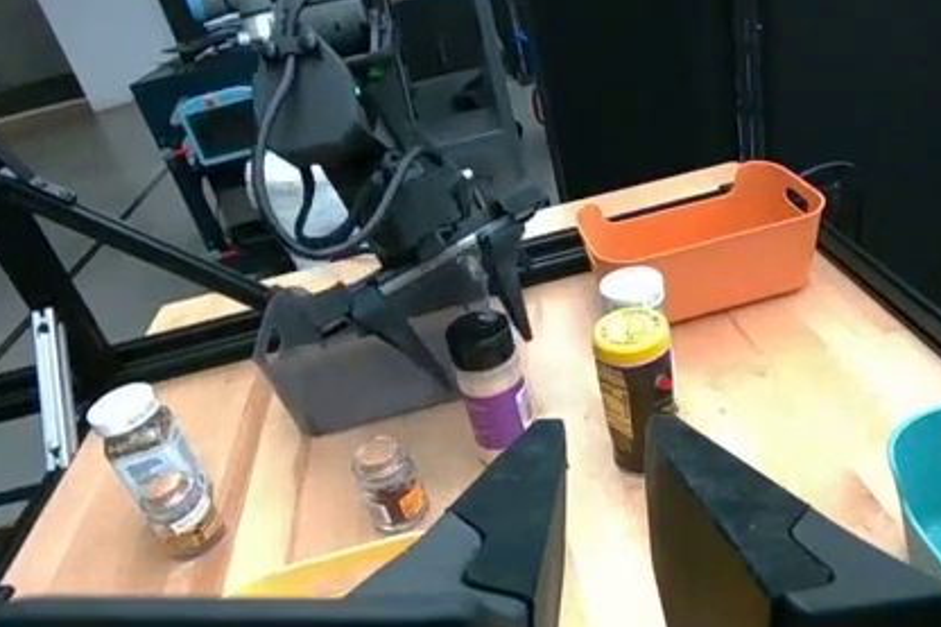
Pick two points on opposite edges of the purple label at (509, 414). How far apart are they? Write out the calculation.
True size ≈ 4.1 cm
Opposite edges: (473, 425), (530, 409)
Size in the image = √((530 − 473)² + (425 − 409)²) = 59 px
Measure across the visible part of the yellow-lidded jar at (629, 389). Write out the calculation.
True size ≈ 4.5 cm
Opposite edges: (603, 393), (673, 385)
Size in the image = √((673 − 603)² + (393 − 385)²) = 70 px
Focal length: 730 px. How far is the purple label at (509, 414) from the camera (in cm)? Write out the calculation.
Distance from the camera = focal length × true size ÷ size in the image = 730 × 4.1 ÷ 59 = 50.7 cm
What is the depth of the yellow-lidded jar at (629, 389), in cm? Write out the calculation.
Distance from the camera = focal length × true size ÷ size in the image = 730 × 4.5 ÷ 70 = 46.9 cm
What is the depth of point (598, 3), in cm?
140.1
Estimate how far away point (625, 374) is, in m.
0.456
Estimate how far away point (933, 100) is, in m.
1.338
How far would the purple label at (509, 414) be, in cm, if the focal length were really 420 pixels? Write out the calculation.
Distance from the camera = focal length × true size ÷ size in the image = 420 × 4.1 ÷ 59 = 29.2 cm
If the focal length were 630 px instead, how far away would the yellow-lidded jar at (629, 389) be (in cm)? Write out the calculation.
Distance from the camera = focal length × true size ÷ size in the image = 630 × 4.5 ÷ 70 = 40.5 cm
